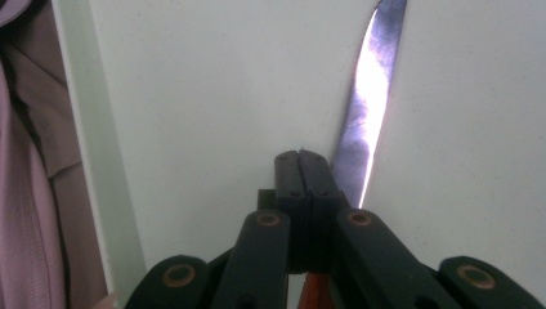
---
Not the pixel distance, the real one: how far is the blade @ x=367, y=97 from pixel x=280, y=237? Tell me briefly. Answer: Straight line: 7.3 cm.
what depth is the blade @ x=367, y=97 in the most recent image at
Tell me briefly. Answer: Estimated at 11.1 cm.
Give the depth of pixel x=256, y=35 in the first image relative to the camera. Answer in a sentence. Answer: The camera is 12.0 cm from pixel x=256, y=35 in the first image.
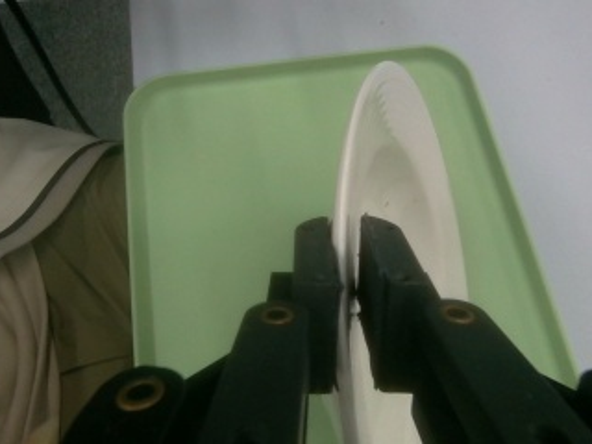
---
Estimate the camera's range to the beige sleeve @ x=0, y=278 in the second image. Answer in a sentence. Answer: It's roughly 28.3 cm from the lens.
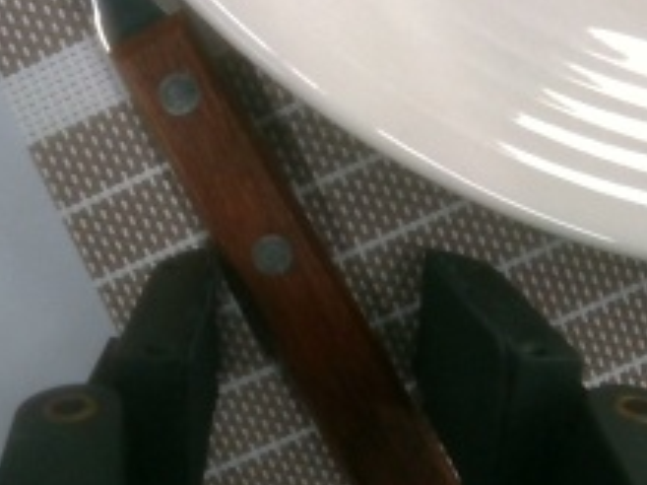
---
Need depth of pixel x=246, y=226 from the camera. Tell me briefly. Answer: Roughly 9.5 cm from the viewpoint.
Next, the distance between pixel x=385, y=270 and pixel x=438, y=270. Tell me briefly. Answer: Approximately 2.2 cm.
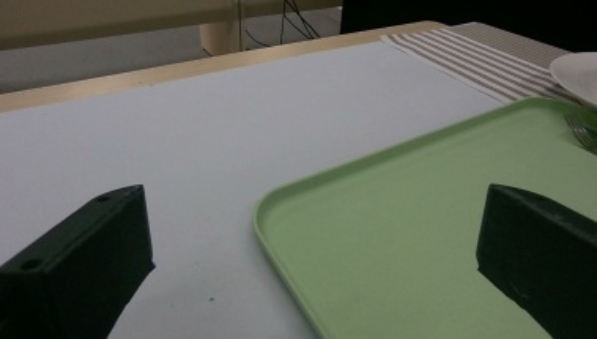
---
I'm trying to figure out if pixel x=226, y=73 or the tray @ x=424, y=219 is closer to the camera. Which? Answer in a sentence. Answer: The tray @ x=424, y=219 is in front.
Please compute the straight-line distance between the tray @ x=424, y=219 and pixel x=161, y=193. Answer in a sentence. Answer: That's roughly 20.1 cm.
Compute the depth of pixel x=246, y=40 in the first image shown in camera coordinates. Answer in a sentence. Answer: I'd estimate 12.0 cm.
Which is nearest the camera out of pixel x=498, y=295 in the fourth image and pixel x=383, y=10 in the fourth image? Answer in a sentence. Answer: Pixel x=498, y=295 in the fourth image is in front.
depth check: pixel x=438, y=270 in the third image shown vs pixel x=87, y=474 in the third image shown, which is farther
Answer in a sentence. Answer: My answer is pixel x=438, y=270 in the third image shown.
